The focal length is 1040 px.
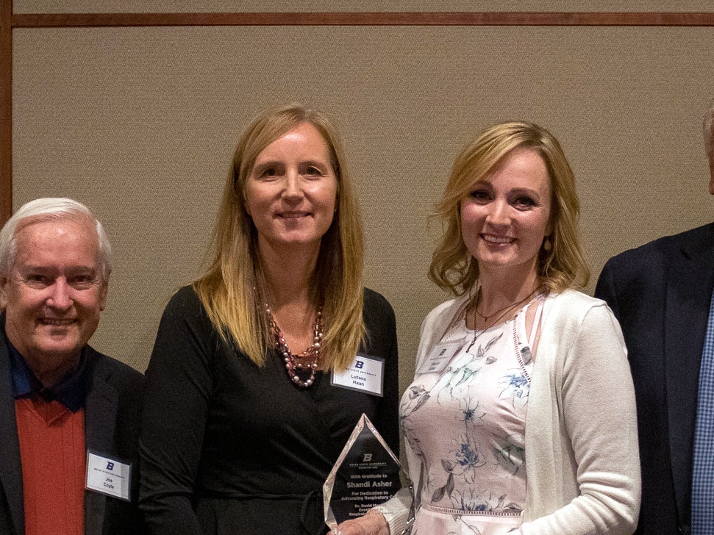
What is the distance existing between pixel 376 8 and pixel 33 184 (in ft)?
3.18

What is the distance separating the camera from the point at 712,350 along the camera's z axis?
1964mm

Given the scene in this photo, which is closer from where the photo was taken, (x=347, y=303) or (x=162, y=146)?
(x=347, y=303)

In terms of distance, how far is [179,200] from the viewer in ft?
8.63

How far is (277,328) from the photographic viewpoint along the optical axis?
2.00 metres

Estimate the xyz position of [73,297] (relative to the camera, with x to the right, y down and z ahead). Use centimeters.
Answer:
(-54, 6, 199)

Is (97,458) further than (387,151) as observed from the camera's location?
No

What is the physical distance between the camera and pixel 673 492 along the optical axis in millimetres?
1883

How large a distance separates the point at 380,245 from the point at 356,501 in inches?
37.8

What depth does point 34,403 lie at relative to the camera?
203 centimetres

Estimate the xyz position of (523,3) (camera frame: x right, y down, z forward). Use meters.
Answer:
(0.41, -0.66, 2.65)

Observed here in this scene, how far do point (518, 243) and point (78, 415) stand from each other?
0.92 m

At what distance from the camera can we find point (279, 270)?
2053 mm

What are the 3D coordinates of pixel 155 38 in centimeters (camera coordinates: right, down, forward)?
(-50, -57, 265)

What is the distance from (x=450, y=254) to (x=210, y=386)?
568 mm

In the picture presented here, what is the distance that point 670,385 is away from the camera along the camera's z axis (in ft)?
6.33

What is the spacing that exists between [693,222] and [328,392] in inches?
46.7

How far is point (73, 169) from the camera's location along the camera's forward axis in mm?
2632

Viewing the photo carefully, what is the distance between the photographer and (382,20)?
104 inches

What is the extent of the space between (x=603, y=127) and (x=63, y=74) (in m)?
1.36

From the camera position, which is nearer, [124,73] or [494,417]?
[494,417]
